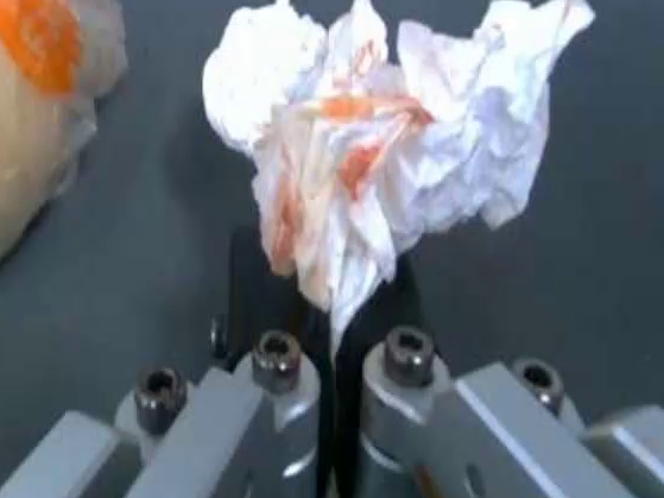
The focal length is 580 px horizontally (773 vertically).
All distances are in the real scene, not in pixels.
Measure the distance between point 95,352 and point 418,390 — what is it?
6.4cm

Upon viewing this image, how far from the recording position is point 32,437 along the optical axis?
10.3cm

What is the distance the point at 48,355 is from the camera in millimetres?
111

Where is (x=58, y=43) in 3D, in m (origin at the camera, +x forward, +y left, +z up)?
(0.109, 0.055, 0.031)

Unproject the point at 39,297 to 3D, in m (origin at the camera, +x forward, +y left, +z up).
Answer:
(0.116, 0.062, -0.008)

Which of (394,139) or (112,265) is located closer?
(394,139)

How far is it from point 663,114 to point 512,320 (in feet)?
0.26

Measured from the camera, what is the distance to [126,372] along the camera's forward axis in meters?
0.11

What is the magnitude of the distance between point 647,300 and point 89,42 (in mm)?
135

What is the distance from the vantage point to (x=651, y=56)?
0.623 ft

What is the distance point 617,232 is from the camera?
0.504 feet

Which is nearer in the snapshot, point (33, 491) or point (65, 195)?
point (33, 491)

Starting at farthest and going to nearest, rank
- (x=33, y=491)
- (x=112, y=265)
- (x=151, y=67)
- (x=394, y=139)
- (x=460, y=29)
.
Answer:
(x=460, y=29) > (x=151, y=67) > (x=112, y=265) > (x=394, y=139) > (x=33, y=491)

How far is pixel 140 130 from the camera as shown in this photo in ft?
0.46

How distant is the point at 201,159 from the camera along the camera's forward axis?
5.52 inches

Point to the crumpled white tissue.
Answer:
(381, 126)

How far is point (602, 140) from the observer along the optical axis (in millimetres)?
168

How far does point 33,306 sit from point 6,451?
0.077 ft
